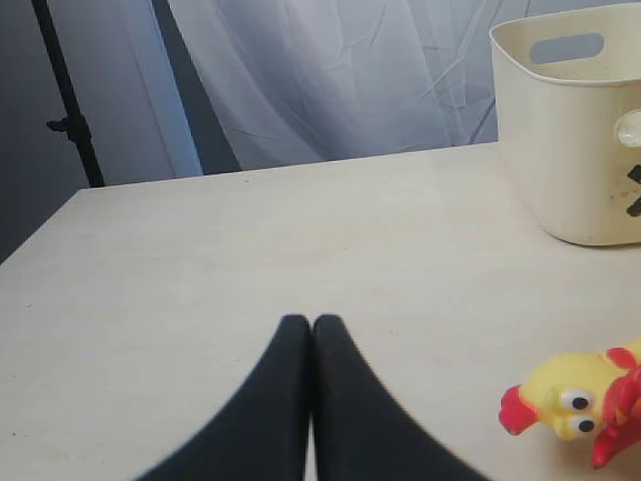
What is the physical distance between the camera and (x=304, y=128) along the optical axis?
95.0 cm

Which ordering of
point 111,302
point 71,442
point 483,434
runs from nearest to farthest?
point 483,434 → point 71,442 → point 111,302

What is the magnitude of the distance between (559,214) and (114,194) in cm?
53.9

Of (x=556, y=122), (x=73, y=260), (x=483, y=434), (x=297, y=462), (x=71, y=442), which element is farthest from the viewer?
(x=73, y=260)

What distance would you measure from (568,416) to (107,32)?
95.8 centimetres

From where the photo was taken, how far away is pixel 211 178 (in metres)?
0.72

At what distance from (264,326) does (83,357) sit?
14.7 cm

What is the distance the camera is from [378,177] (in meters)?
0.64

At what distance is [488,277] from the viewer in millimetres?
451

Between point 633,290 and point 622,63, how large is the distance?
0.997 feet

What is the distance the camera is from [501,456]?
31.7 centimetres

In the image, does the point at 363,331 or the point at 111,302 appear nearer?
the point at 363,331

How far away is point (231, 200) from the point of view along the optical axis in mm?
651

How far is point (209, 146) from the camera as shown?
1047mm

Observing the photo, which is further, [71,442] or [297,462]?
[71,442]

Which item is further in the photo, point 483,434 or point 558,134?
point 558,134

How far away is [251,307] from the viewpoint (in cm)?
46.5

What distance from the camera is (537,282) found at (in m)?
0.44

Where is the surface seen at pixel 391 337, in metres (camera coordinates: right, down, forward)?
(0.052, 0.071, 0.410)

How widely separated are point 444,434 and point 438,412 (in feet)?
0.05

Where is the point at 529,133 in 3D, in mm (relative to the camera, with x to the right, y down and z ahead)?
(176, -90, 463)

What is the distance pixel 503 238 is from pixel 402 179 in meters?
0.17

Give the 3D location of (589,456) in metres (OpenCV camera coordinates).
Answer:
(0.145, 0.116, 0.309)
